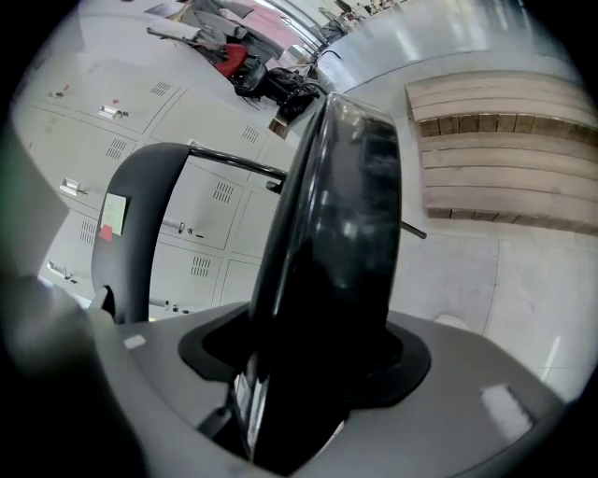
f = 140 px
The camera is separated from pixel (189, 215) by 41.8 centimetres.
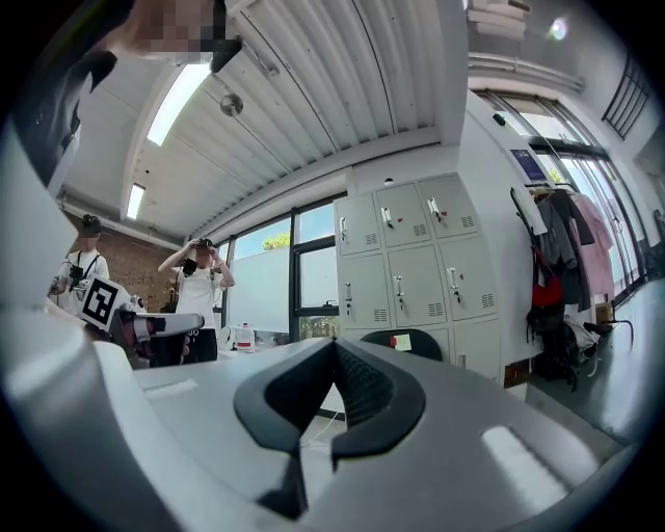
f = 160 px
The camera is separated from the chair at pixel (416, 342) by 67.0 centimetres.
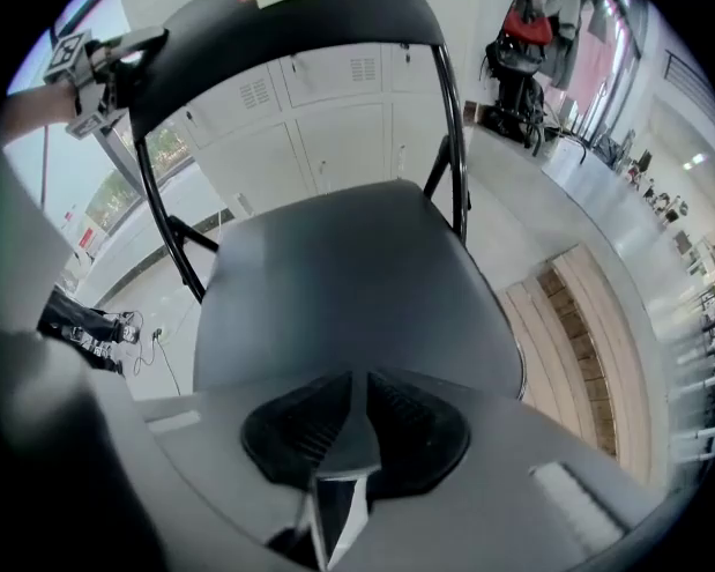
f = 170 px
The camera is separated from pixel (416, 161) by 56.3 centimetres.
